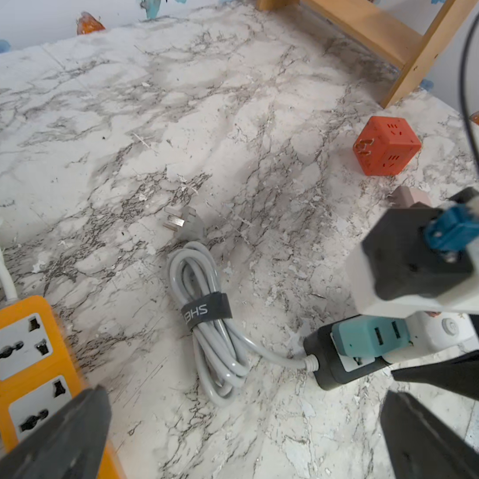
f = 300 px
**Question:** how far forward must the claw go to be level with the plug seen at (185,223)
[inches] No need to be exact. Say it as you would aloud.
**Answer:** nine inches

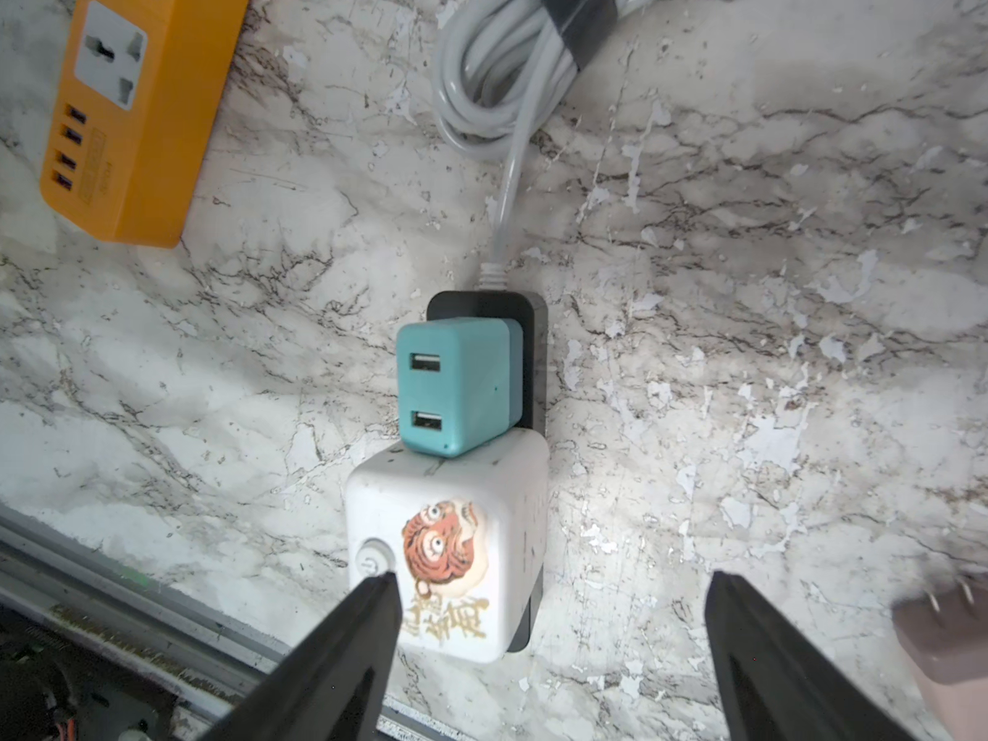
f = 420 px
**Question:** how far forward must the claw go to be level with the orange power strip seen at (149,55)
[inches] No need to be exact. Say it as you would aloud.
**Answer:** six inches

